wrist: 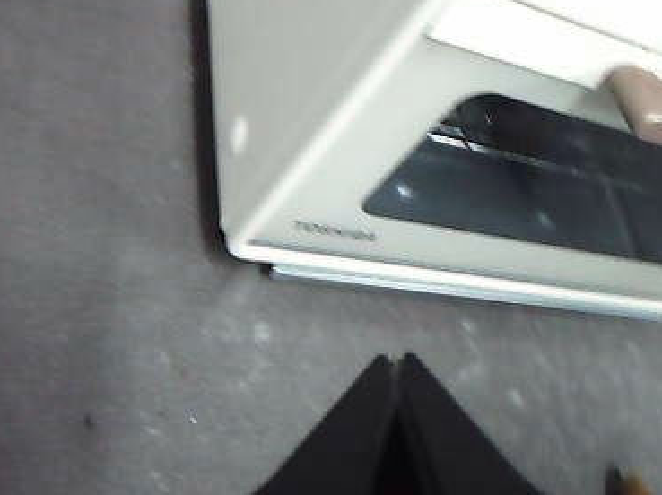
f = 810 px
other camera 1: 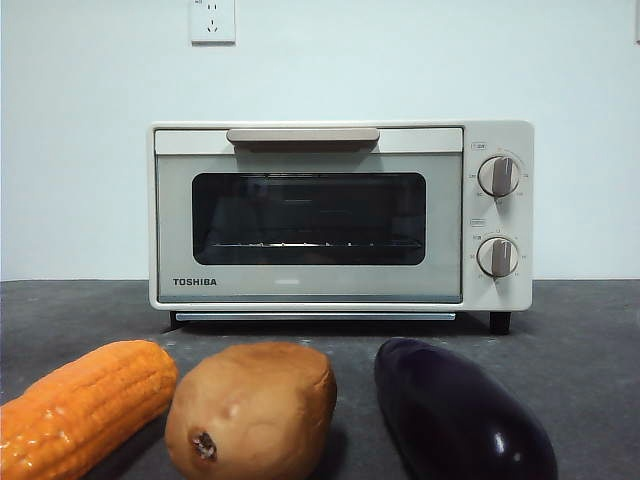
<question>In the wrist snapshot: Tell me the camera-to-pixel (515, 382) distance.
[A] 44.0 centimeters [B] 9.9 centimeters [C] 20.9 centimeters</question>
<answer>A</answer>
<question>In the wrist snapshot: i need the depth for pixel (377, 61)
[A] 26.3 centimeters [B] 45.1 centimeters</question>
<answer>A</answer>
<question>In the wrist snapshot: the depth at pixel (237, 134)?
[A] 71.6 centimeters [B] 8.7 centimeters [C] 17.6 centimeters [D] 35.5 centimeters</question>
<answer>D</answer>
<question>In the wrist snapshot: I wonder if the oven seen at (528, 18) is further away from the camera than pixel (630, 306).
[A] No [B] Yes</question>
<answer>A</answer>
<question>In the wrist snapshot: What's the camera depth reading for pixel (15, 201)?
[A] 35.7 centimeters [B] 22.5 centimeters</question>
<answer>A</answer>
